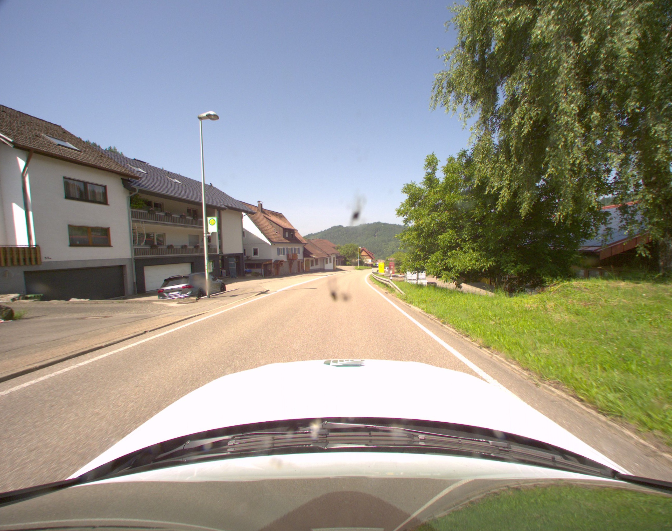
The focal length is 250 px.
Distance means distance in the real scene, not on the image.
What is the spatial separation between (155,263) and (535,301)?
24.3 m

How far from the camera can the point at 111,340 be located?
5.03 meters

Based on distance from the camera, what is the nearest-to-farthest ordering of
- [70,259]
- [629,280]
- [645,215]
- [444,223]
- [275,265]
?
[645,215]
[629,280]
[444,223]
[70,259]
[275,265]

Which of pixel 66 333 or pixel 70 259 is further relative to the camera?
pixel 70 259

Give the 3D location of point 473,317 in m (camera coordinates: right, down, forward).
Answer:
(3.21, 1.27, 6.06)

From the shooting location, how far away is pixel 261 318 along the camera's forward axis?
24.3ft

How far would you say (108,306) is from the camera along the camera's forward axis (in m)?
9.86

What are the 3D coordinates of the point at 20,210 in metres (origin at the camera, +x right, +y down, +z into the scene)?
(-17.27, -2.82, 13.57)

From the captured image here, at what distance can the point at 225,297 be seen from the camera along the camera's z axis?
12.0m

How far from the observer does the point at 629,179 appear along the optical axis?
6.27 meters

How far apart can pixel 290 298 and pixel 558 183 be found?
10487mm

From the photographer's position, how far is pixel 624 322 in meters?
4.55

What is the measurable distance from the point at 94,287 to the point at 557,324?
2324cm

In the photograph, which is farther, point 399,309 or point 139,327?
point 399,309

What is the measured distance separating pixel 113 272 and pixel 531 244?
2506cm

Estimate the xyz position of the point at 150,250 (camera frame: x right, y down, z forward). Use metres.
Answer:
(-15.02, -1.03, 19.86)

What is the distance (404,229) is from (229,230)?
2427 centimetres

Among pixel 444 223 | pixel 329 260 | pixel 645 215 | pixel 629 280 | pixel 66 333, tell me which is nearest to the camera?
pixel 66 333

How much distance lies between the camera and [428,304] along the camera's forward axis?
8.06 m

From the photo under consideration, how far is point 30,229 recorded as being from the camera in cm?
1349

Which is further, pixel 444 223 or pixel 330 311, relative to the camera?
pixel 444 223

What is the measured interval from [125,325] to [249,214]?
34.9 meters

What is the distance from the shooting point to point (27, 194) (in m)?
13.3
